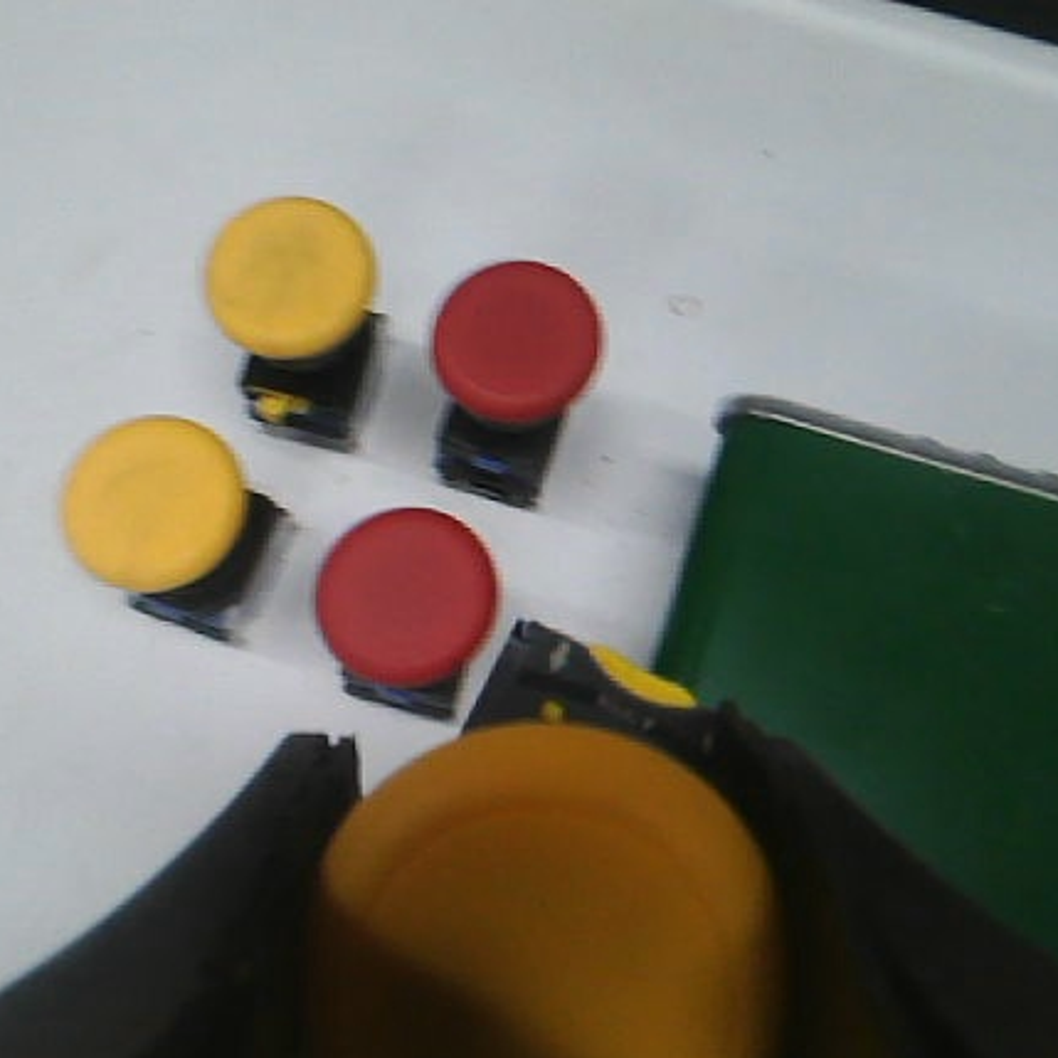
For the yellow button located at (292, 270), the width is 3.7 cm.
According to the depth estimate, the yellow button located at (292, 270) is 26.9 cm from the camera.
